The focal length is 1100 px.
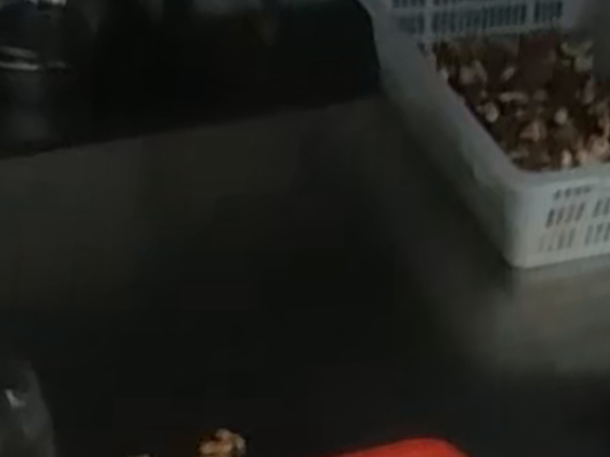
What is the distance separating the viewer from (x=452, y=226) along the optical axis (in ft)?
5.76

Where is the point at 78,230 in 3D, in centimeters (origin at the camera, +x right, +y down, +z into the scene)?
(-38.5, 0.4, 189.5)

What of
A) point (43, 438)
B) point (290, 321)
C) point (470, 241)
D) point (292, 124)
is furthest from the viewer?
point (290, 321)

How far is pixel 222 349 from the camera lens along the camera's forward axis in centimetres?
203.6

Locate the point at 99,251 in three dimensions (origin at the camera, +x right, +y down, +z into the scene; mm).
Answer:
(-353, 40, 1913)

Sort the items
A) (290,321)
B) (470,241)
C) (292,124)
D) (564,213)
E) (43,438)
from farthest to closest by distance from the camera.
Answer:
(290,321)
(470,241)
(292,124)
(564,213)
(43,438)

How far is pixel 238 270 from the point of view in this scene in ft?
6.21

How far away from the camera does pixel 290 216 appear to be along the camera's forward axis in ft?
5.86

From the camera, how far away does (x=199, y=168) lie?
1694mm

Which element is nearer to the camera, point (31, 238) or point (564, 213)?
point (564, 213)

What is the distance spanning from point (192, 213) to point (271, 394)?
0.48 m

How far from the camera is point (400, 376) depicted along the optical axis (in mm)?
2020

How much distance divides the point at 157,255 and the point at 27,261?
9.95 inches

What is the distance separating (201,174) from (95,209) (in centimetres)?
23.7

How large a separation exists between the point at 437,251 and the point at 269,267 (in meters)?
0.29

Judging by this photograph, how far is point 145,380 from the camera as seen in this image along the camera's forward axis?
6.937 feet

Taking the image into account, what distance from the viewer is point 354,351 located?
2017 mm

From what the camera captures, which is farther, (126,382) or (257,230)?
(126,382)

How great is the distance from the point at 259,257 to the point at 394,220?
0.25 meters

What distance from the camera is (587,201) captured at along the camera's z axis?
3.637ft

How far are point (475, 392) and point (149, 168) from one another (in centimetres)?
70.4

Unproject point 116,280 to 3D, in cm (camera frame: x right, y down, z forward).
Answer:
(-32.9, 9.2, 194.5)

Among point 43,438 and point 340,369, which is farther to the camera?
point 340,369
